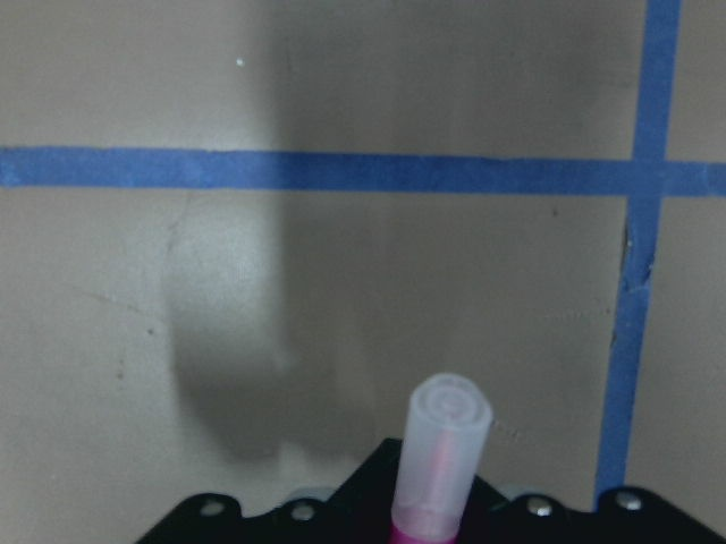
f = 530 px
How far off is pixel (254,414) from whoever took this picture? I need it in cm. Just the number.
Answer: 16.1
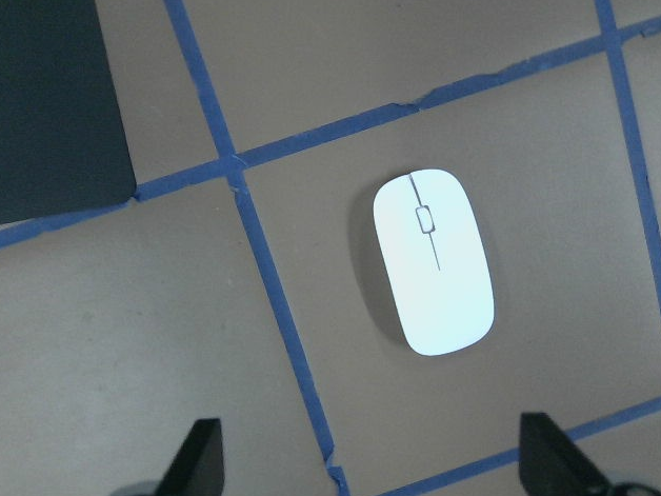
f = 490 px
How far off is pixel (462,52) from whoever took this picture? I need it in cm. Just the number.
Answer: 28.7
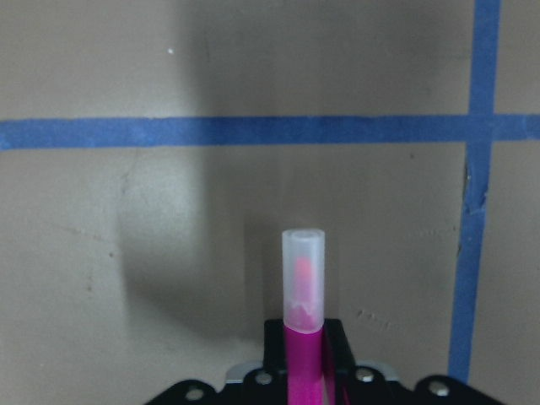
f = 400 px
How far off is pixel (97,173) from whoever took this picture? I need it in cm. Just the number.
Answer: 14.3
